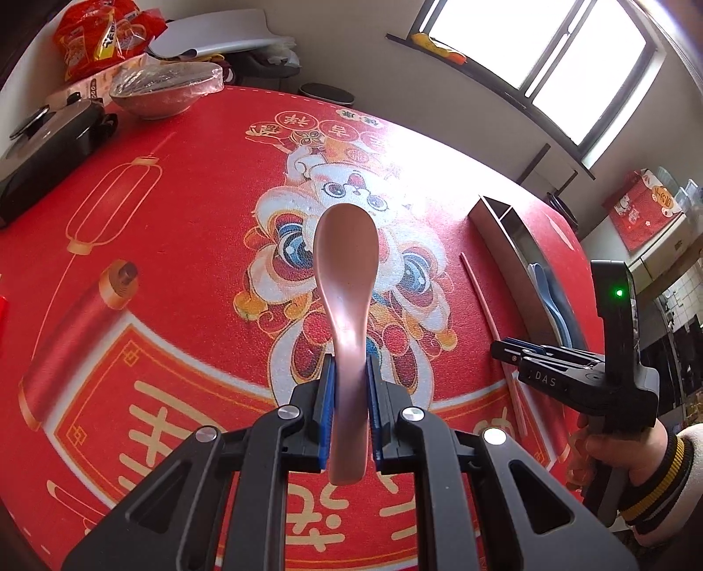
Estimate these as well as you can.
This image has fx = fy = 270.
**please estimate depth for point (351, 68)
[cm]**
Approximately 86.5 cm.

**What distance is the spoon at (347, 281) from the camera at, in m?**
Estimated at 0.136 m.

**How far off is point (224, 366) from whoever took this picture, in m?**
The camera is 0.162 m from point (224, 366).

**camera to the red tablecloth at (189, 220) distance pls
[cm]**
Estimated at 21.1 cm.

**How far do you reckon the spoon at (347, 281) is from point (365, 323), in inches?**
It's about 0.9 in.

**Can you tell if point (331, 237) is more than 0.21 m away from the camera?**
no

